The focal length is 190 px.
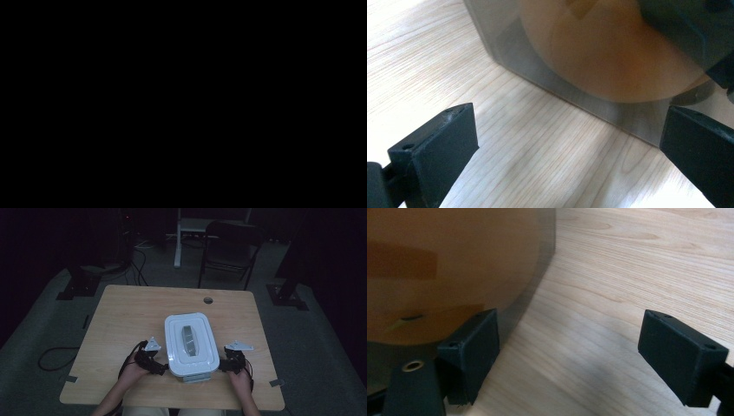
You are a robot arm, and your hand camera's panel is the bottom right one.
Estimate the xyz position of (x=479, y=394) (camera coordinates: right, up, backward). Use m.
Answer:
(-0.046, -0.054, -0.123)

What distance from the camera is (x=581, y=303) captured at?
155 millimetres

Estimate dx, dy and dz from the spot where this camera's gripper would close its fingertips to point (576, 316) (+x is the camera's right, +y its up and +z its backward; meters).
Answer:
(0.012, 0.005, -0.036)

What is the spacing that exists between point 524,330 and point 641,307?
93mm

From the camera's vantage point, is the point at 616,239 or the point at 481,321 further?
the point at 616,239

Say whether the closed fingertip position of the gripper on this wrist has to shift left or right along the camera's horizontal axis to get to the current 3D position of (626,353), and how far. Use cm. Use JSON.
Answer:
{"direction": "right", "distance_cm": 4.3}

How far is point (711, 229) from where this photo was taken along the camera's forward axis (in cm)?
18.7

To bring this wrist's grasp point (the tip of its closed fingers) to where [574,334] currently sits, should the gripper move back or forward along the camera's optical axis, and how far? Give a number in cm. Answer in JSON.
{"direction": "forward", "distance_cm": 2.7}

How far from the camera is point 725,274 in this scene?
15.5cm

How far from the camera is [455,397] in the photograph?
0.069 metres

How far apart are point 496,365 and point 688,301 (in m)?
0.153

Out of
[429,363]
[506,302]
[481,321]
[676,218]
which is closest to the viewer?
[429,363]

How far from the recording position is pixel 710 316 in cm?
13.5

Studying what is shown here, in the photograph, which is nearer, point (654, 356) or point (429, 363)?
point (429, 363)

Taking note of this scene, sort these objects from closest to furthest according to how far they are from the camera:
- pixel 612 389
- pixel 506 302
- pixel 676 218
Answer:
1. pixel 612 389
2. pixel 506 302
3. pixel 676 218

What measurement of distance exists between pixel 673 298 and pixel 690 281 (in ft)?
0.083

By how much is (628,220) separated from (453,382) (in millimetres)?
231

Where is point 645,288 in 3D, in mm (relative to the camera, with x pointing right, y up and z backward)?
(80, 20, -156)

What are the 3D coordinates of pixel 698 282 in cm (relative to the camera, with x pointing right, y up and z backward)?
(12.2, 2.4, -15.3)

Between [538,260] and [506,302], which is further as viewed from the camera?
[538,260]

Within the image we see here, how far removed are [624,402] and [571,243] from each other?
15.6 centimetres

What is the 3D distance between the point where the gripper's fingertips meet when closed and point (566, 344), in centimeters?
2.8

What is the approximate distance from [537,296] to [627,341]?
0.266 feet

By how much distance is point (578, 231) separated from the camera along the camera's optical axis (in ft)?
0.691

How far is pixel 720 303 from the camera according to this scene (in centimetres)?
14.0

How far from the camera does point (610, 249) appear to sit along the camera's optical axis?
0.187 metres

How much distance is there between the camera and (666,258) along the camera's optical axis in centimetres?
17.2
